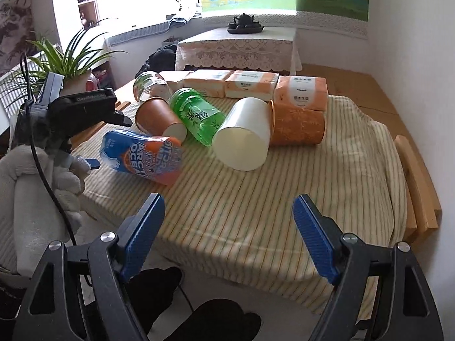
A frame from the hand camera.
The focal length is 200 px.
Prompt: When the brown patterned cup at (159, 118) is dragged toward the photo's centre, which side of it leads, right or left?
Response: right

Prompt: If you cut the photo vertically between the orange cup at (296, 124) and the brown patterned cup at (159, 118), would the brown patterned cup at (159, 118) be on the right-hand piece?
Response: no

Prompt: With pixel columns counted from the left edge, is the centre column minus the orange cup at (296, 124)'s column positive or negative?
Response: negative

